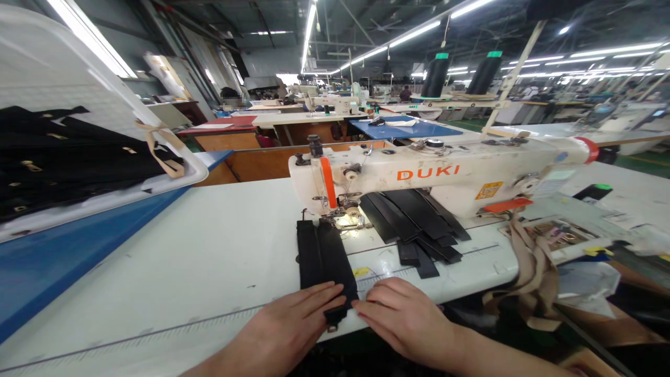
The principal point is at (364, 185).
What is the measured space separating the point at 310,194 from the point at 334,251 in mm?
162

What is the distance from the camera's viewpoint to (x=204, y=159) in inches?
55.72

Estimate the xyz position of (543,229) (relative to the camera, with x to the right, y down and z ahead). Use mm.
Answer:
(401, 130, 377)

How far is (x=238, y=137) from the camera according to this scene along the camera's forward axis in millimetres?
1449

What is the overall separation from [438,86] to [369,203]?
0.484 m

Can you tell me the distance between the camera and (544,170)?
1.040ft

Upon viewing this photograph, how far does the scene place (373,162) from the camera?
0.237 metres

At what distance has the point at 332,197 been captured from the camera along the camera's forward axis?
0.702ft

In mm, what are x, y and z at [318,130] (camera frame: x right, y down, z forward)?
(-530, -841, 1931)

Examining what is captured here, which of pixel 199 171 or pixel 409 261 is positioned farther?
pixel 199 171

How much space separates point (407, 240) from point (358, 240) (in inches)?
3.82

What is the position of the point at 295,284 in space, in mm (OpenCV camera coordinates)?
(-107, 204, 261)

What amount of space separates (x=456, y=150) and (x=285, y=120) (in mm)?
1775

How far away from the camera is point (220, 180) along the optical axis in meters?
0.855

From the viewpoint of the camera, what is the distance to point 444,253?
0.972ft

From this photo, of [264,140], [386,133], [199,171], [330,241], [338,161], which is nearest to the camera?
[338,161]

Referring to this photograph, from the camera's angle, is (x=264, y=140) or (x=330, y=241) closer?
(x=330, y=241)

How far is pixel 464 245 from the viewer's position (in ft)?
1.079

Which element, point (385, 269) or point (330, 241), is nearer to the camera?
point (385, 269)

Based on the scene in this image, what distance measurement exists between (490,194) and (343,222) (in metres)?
0.321

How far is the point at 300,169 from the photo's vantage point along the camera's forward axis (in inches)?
8.71

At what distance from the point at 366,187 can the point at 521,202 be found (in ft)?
1.177

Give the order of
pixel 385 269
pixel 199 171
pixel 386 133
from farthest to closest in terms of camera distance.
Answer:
1. pixel 386 133
2. pixel 199 171
3. pixel 385 269
